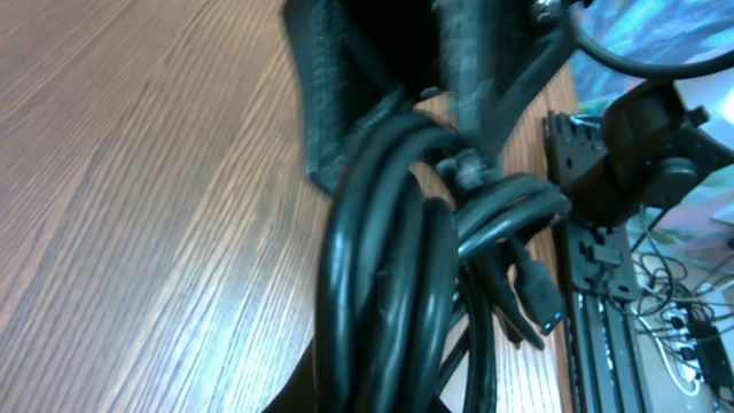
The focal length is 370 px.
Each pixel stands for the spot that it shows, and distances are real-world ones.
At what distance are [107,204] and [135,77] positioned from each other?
171 millimetres

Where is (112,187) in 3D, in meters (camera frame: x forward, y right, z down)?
(0.353, -0.244, -0.018)

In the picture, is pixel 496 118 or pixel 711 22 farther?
pixel 711 22

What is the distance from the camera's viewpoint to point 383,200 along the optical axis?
75mm

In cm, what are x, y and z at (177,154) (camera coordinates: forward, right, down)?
(38.2, -19.7, -5.4)

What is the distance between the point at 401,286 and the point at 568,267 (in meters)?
0.35

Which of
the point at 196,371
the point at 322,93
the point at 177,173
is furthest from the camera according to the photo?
the point at 177,173

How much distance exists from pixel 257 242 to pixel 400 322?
30.4 centimetres

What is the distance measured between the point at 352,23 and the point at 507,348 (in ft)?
1.01

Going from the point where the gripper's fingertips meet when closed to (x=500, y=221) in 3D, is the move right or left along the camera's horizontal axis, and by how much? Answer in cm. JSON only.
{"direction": "right", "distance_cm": 3.4}

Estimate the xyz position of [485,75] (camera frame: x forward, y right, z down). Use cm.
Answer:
(8.6, 2.7, -3.1)

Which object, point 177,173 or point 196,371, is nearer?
point 196,371

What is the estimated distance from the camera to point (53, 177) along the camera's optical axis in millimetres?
348

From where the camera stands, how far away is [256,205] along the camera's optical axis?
0.37 m

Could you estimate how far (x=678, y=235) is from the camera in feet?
4.12

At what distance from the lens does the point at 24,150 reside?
0.36 metres

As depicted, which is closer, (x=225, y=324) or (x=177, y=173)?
(x=225, y=324)

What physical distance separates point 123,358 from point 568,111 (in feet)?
1.89

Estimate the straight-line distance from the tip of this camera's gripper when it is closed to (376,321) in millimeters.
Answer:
33

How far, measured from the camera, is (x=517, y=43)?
116mm

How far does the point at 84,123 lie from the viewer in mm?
384

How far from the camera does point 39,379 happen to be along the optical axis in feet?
0.88

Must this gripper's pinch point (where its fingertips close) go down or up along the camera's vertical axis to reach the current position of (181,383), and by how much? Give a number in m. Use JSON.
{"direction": "down", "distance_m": 0.101}

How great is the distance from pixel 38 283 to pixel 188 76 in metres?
0.26

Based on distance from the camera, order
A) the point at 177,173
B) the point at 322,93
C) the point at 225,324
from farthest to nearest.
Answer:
1. the point at 177,173
2. the point at 225,324
3. the point at 322,93

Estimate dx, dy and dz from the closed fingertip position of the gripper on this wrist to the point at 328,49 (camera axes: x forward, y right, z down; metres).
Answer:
(0.025, -0.012, -0.085)

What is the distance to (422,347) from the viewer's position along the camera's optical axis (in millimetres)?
63
